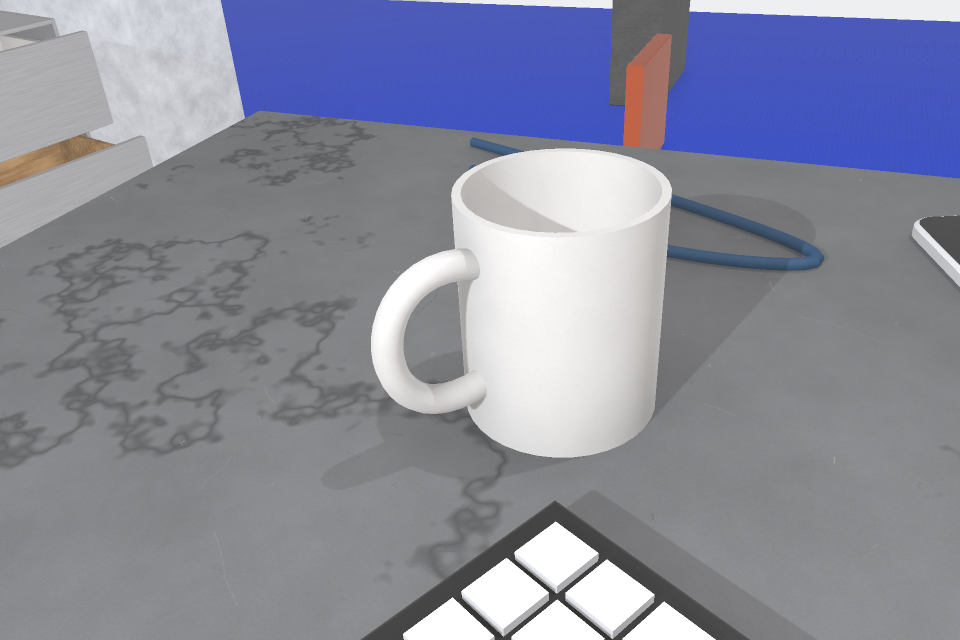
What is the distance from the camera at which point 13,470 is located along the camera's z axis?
0.29 meters

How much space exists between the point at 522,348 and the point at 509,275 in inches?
1.02

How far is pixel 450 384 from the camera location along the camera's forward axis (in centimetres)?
27.8

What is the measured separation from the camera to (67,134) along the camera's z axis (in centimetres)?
129.8

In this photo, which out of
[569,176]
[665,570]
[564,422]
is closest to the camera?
[665,570]

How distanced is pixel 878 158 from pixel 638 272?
277.3cm

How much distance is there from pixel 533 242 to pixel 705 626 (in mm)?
112

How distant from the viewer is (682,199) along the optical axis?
438mm

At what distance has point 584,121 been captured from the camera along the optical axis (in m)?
3.12

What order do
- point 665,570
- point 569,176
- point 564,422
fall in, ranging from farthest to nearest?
point 569,176
point 564,422
point 665,570

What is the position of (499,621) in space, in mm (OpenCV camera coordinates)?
(5, 75, 207)

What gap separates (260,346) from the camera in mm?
350

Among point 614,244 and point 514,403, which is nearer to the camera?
point 614,244

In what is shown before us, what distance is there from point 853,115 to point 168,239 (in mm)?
3087

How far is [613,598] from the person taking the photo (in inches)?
8.32

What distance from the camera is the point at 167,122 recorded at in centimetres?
219.9

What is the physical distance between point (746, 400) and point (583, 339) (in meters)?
0.08

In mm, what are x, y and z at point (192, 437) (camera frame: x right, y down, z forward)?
(-104, 43, 301)

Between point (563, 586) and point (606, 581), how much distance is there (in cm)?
1.1

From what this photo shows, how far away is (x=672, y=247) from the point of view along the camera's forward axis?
0.39 m

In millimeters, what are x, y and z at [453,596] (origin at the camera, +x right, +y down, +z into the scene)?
(-7, 73, 218)

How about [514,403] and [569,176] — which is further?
[569,176]

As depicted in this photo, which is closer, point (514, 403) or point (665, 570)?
point (665, 570)
